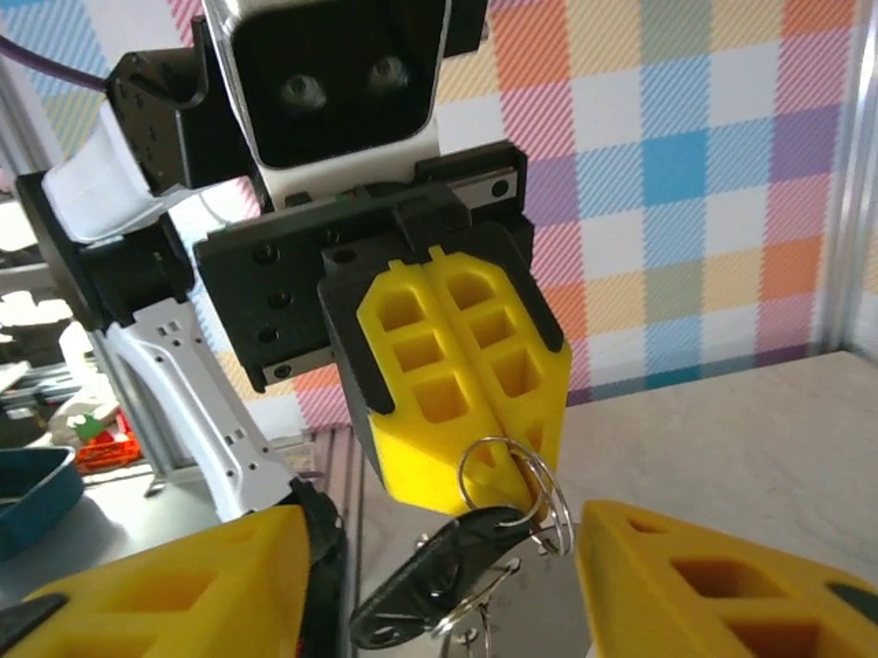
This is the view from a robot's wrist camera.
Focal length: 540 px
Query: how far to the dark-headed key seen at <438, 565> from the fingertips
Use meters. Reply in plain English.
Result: The distance separating the dark-headed key seen at <438, 565> from the fingertips is 0.013 m.
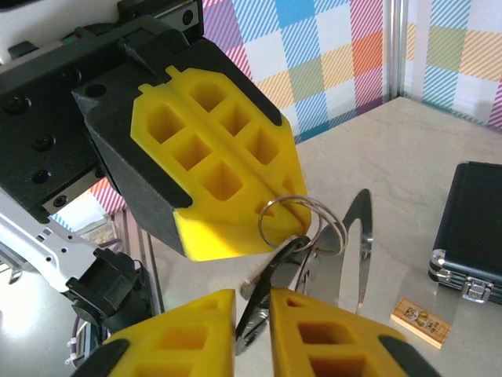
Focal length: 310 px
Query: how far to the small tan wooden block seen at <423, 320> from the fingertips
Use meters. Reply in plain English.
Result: The distance separating the small tan wooden block seen at <423, 320> from the fingertips is 0.369 m.
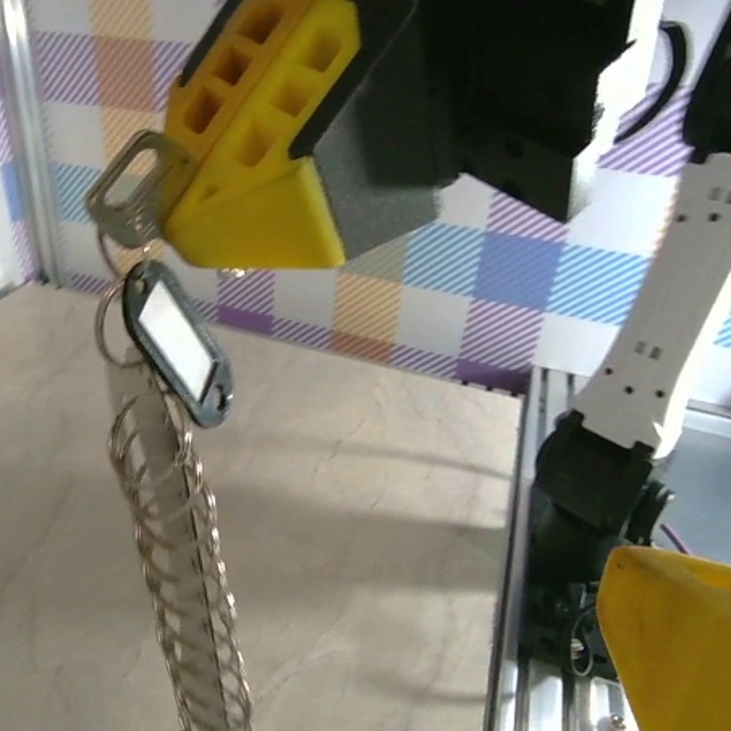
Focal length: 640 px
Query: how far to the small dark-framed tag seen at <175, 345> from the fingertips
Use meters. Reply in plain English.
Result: The distance separating the small dark-framed tag seen at <175, 345> from the fingertips is 0.066 m.
